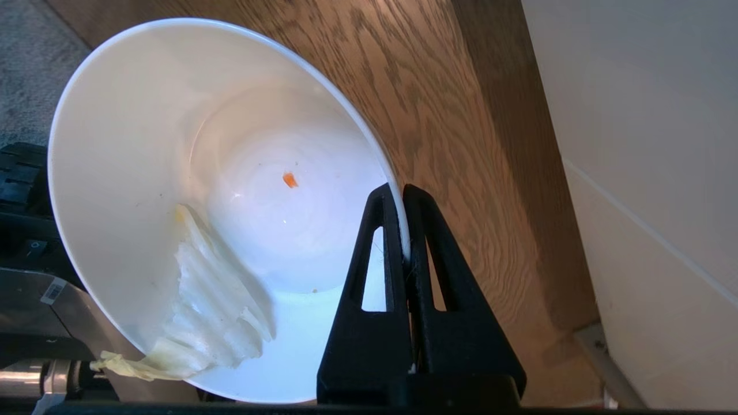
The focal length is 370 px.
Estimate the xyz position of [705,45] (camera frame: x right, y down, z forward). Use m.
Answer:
(0.186, -0.093, 0.206)

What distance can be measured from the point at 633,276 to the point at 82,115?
59.1cm

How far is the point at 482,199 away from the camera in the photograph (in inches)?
26.66

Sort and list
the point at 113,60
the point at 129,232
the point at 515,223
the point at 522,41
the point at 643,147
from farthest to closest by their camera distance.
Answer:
the point at 515,223
the point at 522,41
the point at 643,147
the point at 129,232
the point at 113,60

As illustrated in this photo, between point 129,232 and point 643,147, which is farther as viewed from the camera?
point 643,147

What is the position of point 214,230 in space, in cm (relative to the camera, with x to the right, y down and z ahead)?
(-7.6, 1.0, 18.3)

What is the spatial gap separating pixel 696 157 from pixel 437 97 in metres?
0.354

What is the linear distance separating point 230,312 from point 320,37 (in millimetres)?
427

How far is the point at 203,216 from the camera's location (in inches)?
7.11

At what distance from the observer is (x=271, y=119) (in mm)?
153

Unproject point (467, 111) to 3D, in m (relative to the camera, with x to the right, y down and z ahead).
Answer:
(0.151, -0.155, 0.580)

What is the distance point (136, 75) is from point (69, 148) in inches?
1.45

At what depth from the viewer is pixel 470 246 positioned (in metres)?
0.738

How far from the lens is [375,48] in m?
0.513

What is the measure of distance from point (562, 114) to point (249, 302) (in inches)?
16.67

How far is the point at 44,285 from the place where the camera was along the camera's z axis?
346 millimetres

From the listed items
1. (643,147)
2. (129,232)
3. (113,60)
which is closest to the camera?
(113,60)

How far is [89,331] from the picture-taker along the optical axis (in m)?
0.382

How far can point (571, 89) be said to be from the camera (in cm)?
38.7

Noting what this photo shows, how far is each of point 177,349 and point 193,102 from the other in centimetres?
10.6

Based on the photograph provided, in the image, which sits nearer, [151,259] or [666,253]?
[151,259]

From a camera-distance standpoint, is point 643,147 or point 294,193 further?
point 643,147

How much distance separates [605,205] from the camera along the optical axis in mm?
459
